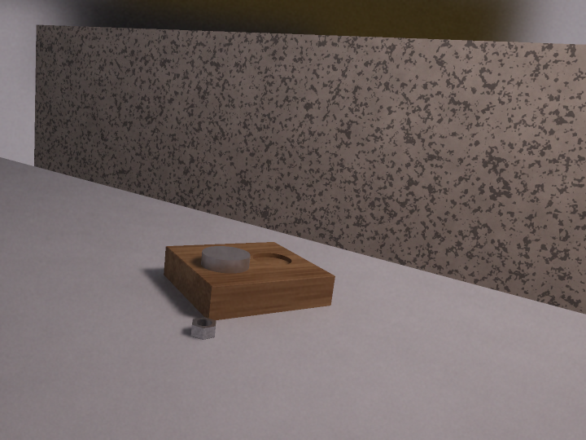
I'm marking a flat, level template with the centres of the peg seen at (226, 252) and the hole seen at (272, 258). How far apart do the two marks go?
about 4.1 cm
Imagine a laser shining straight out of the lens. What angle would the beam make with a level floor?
about 12°
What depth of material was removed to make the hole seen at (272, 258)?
about 0.3 cm
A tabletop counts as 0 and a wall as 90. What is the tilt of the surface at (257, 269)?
about 0°
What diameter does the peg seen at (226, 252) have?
about 3.2 cm
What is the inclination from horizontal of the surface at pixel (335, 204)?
about 90°
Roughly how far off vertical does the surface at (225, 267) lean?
about 0°
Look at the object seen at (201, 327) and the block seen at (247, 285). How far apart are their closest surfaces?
about 1.0 cm
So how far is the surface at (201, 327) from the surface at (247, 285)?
about 4.4 cm
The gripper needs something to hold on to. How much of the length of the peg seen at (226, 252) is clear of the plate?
about 0.9 cm
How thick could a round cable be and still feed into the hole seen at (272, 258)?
about 2.8 cm
